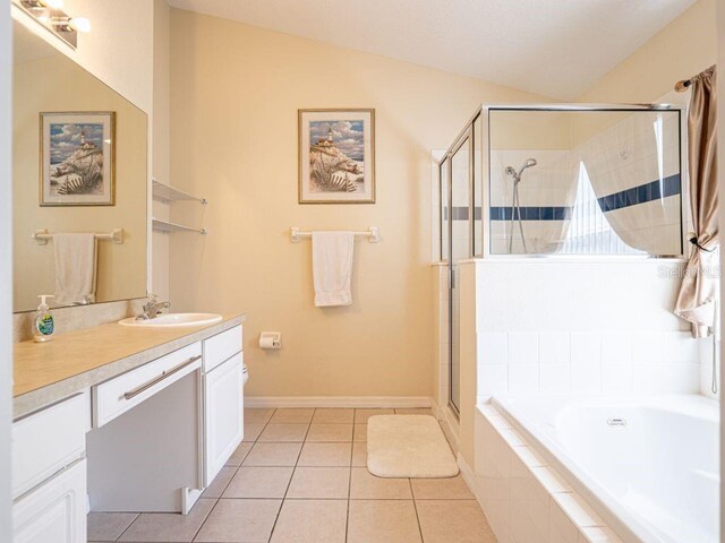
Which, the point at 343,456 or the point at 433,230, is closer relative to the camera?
the point at 343,456

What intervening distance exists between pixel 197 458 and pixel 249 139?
2163 mm

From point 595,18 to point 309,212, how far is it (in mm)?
2026

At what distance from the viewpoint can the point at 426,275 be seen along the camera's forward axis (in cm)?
287

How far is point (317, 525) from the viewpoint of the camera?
157 cm

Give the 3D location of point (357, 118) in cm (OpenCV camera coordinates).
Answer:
(-4, -114, 286)

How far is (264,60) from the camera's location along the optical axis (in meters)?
2.85

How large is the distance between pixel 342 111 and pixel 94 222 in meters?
1.83

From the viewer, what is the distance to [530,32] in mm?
2266

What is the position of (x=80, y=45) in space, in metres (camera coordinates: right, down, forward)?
(-1.18, -0.95, 1.62)

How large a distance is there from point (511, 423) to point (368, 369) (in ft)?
4.96

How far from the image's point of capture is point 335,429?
2.50 metres

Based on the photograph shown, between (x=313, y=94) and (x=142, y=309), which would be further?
(x=313, y=94)

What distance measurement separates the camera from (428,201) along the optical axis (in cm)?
286

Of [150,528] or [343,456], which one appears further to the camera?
[343,456]

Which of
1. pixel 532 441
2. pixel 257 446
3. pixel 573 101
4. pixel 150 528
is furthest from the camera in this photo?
pixel 573 101

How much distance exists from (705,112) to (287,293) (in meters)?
2.51

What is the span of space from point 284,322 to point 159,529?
4.88 feet

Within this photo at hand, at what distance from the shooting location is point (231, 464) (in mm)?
2066

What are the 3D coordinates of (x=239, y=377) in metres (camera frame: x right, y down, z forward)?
(-0.65, 0.56, 2.05)

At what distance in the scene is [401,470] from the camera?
197cm

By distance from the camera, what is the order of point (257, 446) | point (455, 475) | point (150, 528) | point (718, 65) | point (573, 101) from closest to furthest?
point (718, 65)
point (150, 528)
point (455, 475)
point (257, 446)
point (573, 101)

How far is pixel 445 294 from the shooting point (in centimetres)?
252
